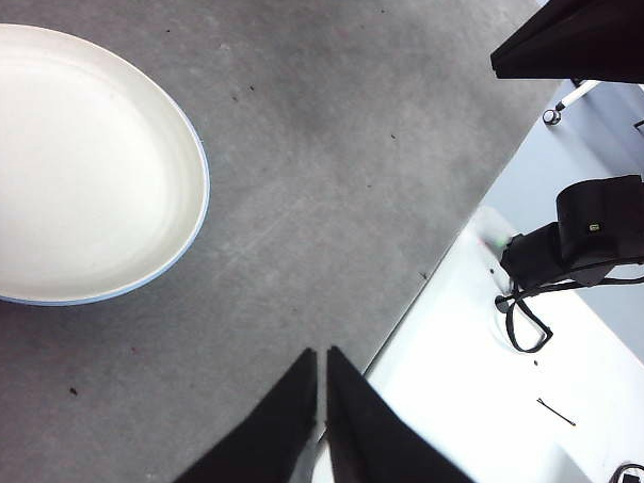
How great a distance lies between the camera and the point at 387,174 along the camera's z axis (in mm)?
510

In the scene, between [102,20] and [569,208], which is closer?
[102,20]

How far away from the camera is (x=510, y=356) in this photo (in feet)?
1.62

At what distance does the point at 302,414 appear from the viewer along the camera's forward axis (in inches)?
3.47

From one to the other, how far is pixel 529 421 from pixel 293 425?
463 mm

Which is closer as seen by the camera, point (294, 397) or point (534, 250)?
point (294, 397)

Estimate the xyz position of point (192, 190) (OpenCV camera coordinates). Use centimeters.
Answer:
(-8.8, -3.5, 32.8)

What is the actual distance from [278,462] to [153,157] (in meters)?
0.30

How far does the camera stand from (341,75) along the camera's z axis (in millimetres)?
530

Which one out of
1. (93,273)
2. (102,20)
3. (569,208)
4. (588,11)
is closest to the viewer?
(588,11)

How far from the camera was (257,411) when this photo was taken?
0.09 meters

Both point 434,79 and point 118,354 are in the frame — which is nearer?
point 118,354

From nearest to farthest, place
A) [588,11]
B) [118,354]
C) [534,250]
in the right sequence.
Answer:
[588,11] < [118,354] < [534,250]

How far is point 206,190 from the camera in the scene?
0.32m

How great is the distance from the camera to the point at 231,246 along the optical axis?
39.1 centimetres

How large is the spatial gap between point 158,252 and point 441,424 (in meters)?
0.28

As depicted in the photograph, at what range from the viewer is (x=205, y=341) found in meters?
0.35

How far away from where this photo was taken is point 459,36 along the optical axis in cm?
67.4

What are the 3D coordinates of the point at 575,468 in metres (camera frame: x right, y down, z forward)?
(0.250, 0.224, 0.477)

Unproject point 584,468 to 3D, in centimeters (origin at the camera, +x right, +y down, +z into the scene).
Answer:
(26.3, 22.7, 48.4)

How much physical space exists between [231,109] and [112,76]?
12.0 centimetres

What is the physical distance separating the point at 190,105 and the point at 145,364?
220mm

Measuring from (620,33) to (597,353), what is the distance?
0.45 meters
